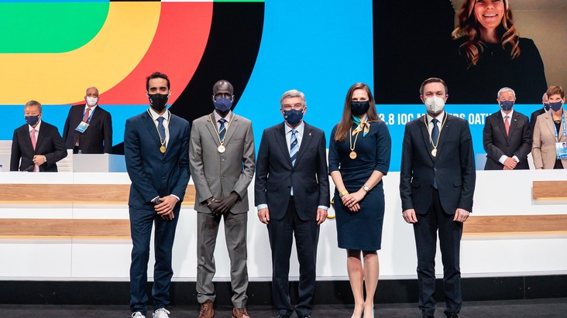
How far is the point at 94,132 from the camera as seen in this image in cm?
670

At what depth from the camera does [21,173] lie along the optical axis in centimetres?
470

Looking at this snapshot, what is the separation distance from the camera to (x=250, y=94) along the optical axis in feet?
27.1

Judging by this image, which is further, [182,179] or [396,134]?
[396,134]

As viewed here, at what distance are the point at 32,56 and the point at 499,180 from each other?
6.70m

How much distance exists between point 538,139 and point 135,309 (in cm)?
427

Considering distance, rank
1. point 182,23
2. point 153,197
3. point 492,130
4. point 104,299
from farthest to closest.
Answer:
point 182,23 > point 492,130 > point 104,299 > point 153,197

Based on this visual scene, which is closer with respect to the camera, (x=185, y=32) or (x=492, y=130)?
(x=492, y=130)

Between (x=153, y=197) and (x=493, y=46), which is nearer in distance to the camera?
(x=153, y=197)

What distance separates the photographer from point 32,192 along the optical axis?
467cm

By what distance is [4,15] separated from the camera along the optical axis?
8282mm

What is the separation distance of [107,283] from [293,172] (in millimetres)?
1815

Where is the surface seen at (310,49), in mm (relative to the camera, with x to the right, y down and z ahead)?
(402, -1592, 8249)

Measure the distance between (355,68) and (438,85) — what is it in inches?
181

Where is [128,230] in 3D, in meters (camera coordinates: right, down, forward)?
(-1.22, 0.56, 4.54)

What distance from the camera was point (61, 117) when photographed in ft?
27.2

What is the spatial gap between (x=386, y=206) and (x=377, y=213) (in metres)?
0.85

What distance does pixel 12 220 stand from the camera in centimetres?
464

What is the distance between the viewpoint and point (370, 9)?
8254mm

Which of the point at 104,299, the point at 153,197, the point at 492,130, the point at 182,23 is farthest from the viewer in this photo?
the point at 182,23

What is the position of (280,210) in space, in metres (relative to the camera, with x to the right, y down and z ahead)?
(-0.02, 0.34, 3.76)

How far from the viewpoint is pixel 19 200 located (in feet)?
15.3

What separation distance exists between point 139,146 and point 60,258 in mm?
1442
